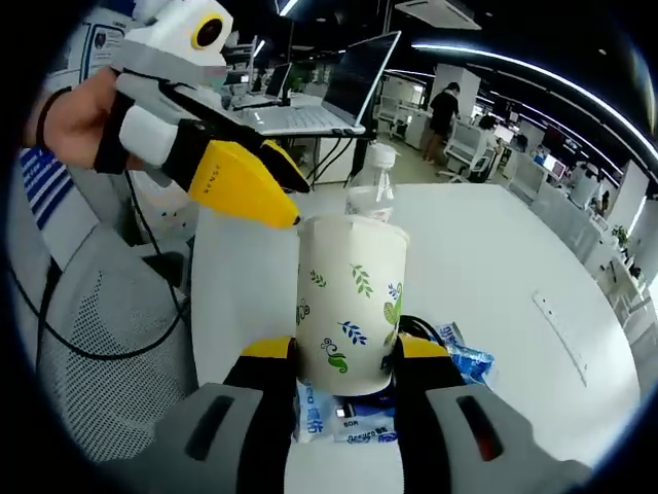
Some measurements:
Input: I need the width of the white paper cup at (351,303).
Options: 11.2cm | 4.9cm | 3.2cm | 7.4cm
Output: 4.9cm
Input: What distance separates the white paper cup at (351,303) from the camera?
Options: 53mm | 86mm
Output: 86mm
